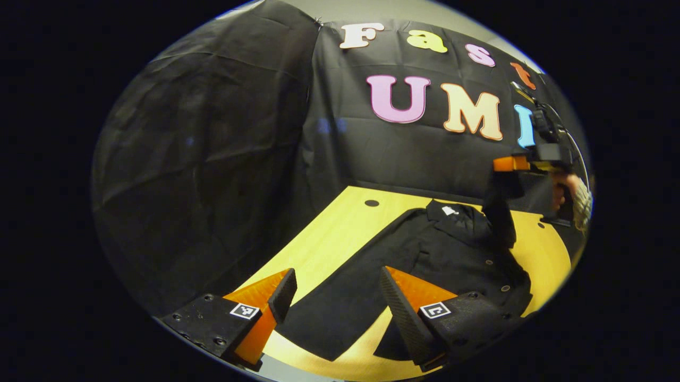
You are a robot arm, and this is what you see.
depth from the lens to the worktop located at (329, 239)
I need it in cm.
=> Roughly 36.7 centimetres from the viewpoint.
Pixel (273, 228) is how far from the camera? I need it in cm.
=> Maybe 67.0 centimetres.
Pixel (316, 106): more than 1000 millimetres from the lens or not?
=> No.
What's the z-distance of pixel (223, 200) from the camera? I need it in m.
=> 0.414 metres or so.
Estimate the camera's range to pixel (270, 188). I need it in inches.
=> Its depth is about 24.6 inches.
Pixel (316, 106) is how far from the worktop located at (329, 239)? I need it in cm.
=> About 76.7 centimetres.
